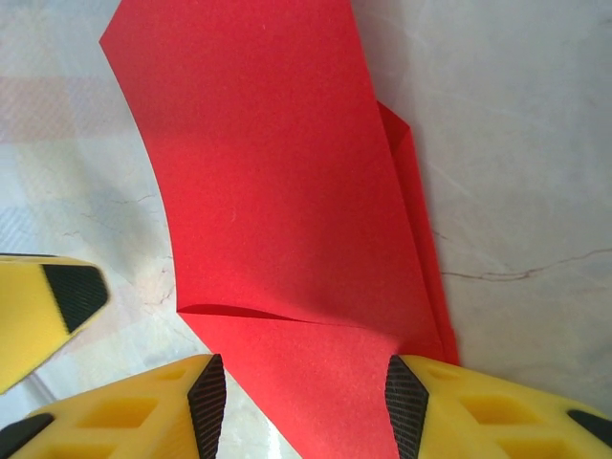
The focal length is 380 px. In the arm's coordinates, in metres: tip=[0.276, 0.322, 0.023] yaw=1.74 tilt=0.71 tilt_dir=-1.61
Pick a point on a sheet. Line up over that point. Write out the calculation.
Sheet: pixel (277, 191)
Going straight down, the gripper lands at: (336, 348)
Gap right in the image ≈ -0.018 m
Gap up in the image ≈ 0.041 m
Image right, in the arm's axes = (cos(yaw), sin(yaw)) = (cos(1.74), sin(1.74)) = (-0.168, 0.986)
Image up, in the arm's axes = (-sin(yaw), cos(yaw)) = (-0.986, -0.168)
Move = gap right × image right + gap up × image up = -0.018 × (-0.168, 0.986) + 0.041 × (-0.986, -0.168) = (-0.037, -0.025) m
Goal = tip + move = (0.276, 0.322) + (-0.037, -0.025) = (0.239, 0.297) m
Length of the move = √((-0.037)² + (-0.025)²) = 0.045 m
Lined up to begin with (within 0.02 m)? 0.045 ≥ 0.02, so no
